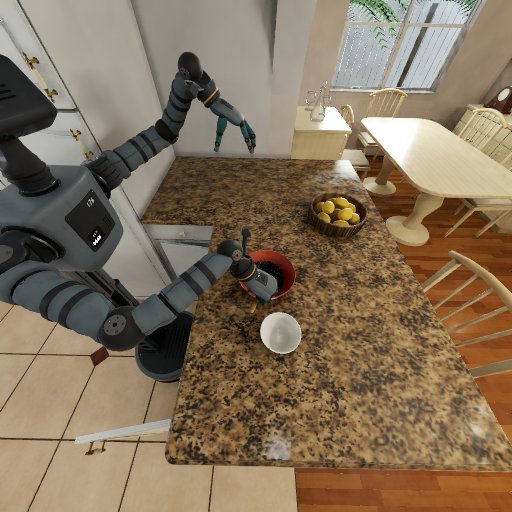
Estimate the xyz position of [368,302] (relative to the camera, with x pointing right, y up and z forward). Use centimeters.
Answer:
(43.2, -17.8, 78.2)

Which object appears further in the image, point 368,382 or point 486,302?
point 486,302

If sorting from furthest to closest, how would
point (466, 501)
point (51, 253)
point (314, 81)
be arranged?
point (314, 81) → point (466, 501) → point (51, 253)

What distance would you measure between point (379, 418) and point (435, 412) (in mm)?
164

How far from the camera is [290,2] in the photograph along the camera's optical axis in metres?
0.90

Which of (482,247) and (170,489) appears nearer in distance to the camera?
(170,489)

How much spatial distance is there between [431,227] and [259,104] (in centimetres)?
245.3

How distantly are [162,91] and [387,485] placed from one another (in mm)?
2581

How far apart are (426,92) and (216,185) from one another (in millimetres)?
3639

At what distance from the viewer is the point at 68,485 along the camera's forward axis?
3.577 feet

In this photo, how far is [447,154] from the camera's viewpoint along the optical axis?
1971 millimetres

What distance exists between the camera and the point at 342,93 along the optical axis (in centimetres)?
291.5

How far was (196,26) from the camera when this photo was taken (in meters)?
1.02

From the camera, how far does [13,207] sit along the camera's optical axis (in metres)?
0.42

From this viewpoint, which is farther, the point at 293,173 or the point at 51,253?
the point at 293,173

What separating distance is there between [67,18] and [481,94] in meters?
4.68

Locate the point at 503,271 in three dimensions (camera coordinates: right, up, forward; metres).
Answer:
(2.473, -0.155, 2.037)

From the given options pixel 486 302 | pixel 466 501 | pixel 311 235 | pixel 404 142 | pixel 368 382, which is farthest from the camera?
pixel 404 142

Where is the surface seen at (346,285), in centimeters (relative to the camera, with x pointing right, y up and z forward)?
(36.8, -12.0, 82.8)

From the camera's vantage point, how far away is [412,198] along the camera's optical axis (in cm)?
279.3

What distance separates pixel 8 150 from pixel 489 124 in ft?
13.43

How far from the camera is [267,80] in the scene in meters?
1.18

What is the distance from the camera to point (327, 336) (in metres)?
0.70
